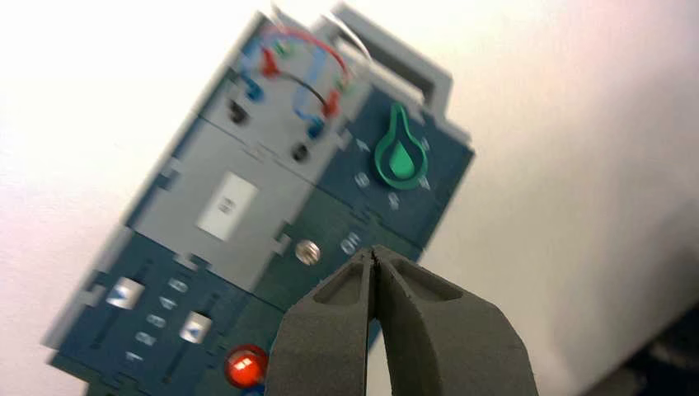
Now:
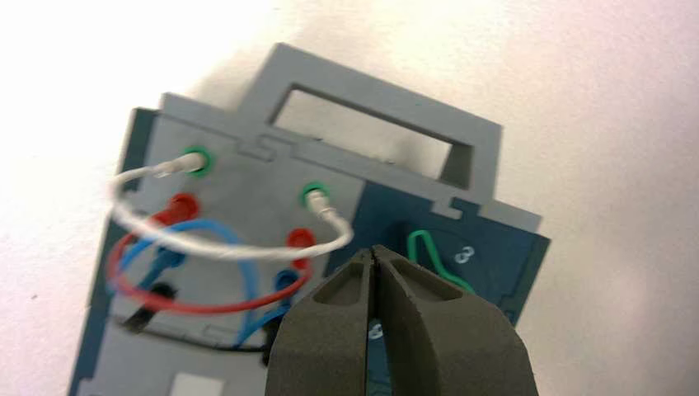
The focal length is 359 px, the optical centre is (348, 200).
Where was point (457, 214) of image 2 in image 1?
[422, 121]
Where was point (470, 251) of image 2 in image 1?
[425, 141]
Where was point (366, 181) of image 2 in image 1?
[373, 87]
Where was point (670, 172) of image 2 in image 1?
[568, 178]
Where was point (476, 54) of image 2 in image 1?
[448, 69]
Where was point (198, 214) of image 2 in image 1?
[277, 77]
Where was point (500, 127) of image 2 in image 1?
[452, 79]
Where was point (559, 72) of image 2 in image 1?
[498, 93]
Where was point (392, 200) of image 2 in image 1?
[386, 101]
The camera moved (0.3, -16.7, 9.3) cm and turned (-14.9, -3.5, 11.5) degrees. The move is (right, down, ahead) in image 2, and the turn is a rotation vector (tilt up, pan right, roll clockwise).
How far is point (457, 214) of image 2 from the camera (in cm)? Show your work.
Same point in image 1: (422, 121)
Lens distortion: small
Without the rotation = (422, 121) rotated by (14.9, 3.5, -11.5) degrees = (425, -5)
Parallax in y = -5 - 214 = -219 px
Pixels from centre = -5 - 200 = -205 px
Depth = (focal length × move down - pixels from centre × move ahead) / parallax = (359 × (-16.7) - (-205) × 9.3) / (-219) = (-5995.3 - (-1906.5)) / (-219) = -4088.8 / (-219) = 18.7 cm
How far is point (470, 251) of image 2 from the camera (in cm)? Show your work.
Same point in image 1: (425, 141)
Lens distortion: small
Without the rotation = (425, 141) rotated by (14.9, 3.5, -11.5) degrees = (431, 19)
Parallax in y = 19 - 251 = -232 px
Pixels from centre = 19 - 200 = -181 px
Depth = (focal length × move down - pixels from centre × move ahead) / parallax = (359 × (-16.7) - (-181) × 9.3) / (-232) = (-5995.3 - (-1683.3)) / (-232) = -4312 / (-232) = 18.6 cm
